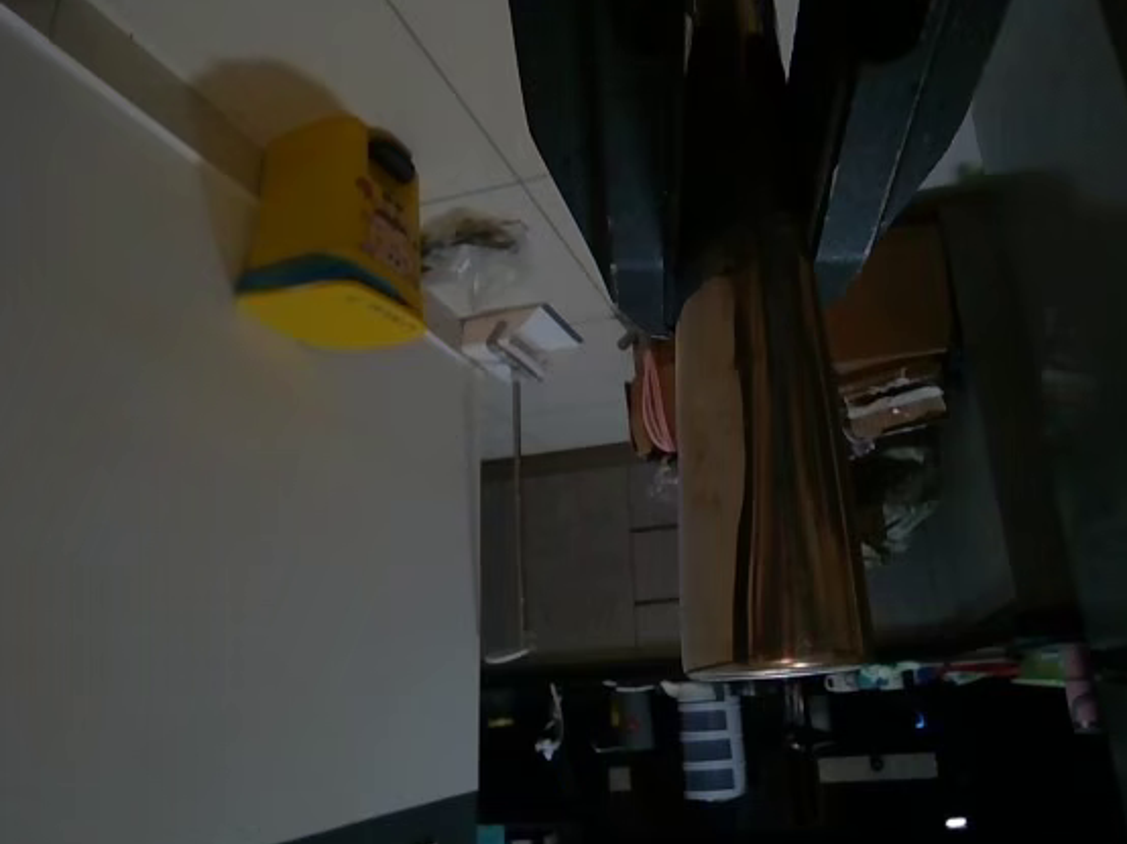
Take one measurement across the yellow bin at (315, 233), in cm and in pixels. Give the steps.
True size ≈ 19.4 cm
Edge pixels: (256, 236), (417, 229)
Size in the image = √((417 − 256)² + (236 − 229)²) = 161 px
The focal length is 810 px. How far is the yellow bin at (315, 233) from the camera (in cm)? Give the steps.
Distance = focal length × true size ÷ size in the image = 810 × 19.4 ÷ 161 = 97.6 cm
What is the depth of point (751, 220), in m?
0.074
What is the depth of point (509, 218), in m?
1.226
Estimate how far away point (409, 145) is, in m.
1.053
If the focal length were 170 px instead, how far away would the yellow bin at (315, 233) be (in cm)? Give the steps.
Distance = focal length × true size ÷ size in the image = 170 × 19.4 ÷ 161 = 20.5 cm
